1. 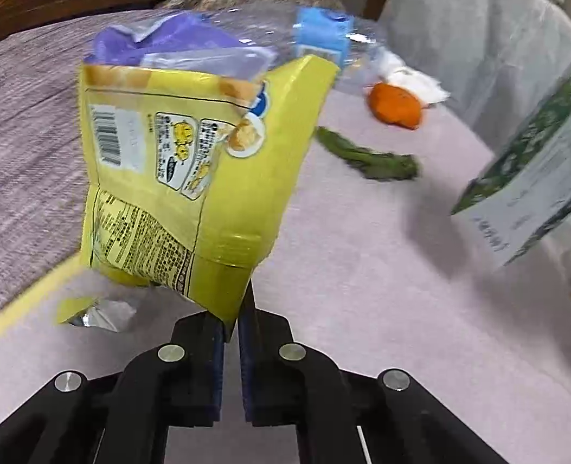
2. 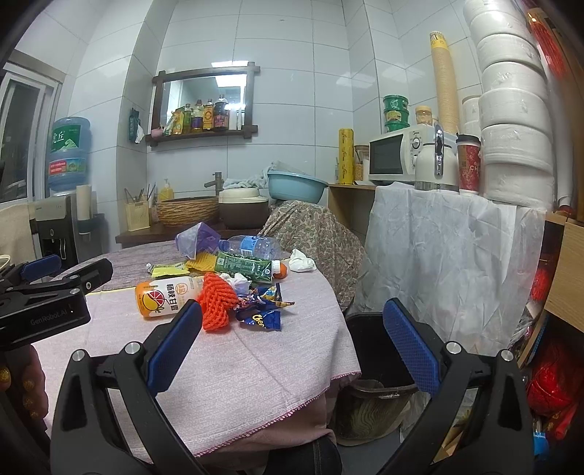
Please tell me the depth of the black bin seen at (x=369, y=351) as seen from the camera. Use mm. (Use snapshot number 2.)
626
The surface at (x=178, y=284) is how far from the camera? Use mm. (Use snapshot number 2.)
329
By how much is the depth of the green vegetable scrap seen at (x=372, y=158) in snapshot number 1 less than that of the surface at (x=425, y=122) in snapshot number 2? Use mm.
538
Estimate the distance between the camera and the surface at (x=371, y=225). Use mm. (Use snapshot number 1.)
216
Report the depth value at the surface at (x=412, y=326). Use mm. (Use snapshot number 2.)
85
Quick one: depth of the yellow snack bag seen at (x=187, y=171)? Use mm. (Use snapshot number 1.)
98
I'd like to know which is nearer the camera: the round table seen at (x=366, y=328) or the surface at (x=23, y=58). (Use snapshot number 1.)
round table seen at (x=366, y=328)
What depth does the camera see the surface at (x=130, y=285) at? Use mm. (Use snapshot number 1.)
148
